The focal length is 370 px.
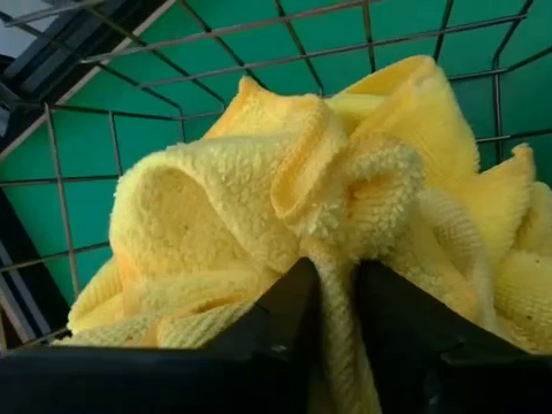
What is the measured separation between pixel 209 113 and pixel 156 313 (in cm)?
13.0

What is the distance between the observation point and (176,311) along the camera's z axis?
0.094 meters

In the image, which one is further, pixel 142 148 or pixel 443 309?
pixel 142 148

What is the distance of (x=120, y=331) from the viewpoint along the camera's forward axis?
9.4 cm

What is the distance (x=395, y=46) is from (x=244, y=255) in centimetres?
12.7

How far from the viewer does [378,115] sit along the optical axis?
102 mm

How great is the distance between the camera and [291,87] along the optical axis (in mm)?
186

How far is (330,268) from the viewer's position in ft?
0.280

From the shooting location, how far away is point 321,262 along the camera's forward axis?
8.7 cm

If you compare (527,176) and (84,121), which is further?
(84,121)

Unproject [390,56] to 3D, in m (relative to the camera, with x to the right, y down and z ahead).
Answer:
(0.053, -0.069, 0.169)

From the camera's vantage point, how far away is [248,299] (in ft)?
0.303

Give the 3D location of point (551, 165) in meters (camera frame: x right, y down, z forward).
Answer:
(0.118, -0.018, 0.153)

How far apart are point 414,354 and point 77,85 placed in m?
0.234

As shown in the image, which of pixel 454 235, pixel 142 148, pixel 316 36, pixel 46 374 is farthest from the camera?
pixel 142 148

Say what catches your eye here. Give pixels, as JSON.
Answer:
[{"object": "thin wire basket", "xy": [60, 207]}]

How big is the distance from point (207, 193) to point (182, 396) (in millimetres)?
61

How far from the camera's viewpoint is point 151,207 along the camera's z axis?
0.101m
